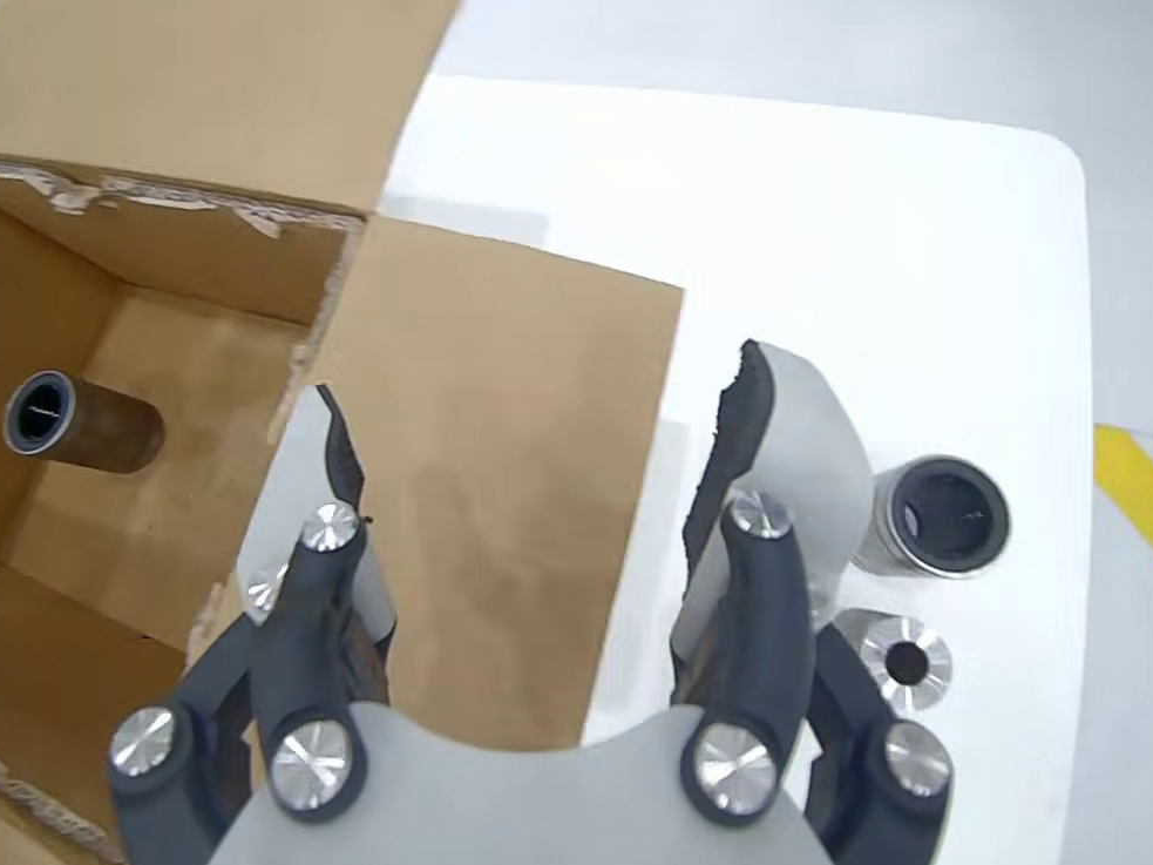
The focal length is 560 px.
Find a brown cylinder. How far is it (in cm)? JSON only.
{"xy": [94, 423], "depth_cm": 32.0}
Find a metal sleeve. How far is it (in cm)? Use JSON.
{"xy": [936, 519], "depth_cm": 26.5}
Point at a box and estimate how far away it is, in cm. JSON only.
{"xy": [170, 76], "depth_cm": 24.2}
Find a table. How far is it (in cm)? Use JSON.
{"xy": [873, 255], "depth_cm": 34.0}
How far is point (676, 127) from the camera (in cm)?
39.6
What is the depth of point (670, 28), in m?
1.259
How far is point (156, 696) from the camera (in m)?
0.266
